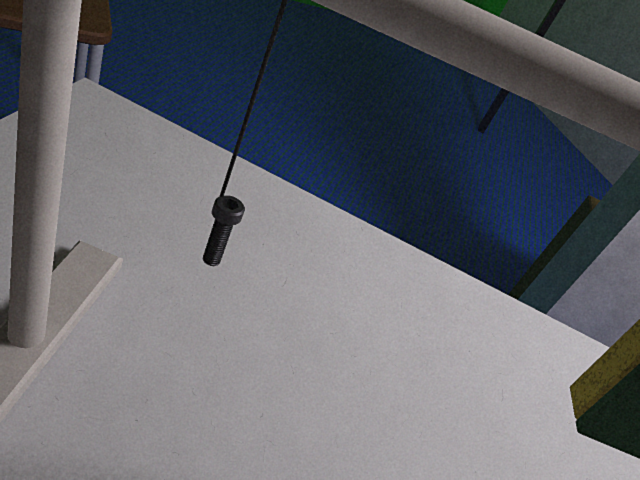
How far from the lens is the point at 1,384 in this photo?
0.29 m

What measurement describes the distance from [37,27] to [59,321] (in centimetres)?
18.0

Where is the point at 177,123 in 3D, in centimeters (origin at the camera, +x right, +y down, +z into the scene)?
(-47.5, -38.8, 198.8)

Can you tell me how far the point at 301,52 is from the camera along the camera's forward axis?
9.152 feet

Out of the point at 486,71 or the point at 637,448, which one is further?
the point at 637,448

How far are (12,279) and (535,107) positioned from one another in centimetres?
349.0

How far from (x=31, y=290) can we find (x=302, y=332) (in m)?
0.18

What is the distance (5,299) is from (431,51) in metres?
0.28

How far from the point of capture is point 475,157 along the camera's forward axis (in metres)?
2.62

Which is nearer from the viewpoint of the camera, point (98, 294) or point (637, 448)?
point (637, 448)

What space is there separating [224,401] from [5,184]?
0.710 ft

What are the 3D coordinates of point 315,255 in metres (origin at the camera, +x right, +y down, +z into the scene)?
(-0.004, 0.012, 0.470)

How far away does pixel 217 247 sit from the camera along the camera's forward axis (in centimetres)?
24.6

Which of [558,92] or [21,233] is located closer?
[558,92]

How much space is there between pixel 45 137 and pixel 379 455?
252 mm

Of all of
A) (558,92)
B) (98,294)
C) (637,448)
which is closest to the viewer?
(558,92)

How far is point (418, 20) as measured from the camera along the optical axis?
0.576 ft

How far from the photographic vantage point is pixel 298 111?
2.35 meters

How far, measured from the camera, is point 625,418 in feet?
0.75

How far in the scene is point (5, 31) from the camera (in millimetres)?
2028

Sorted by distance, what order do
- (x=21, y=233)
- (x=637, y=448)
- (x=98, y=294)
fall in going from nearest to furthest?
(x=637, y=448) < (x=21, y=233) < (x=98, y=294)

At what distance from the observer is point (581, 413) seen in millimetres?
242

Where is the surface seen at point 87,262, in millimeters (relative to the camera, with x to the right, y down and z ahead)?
(-143, 14, 368)
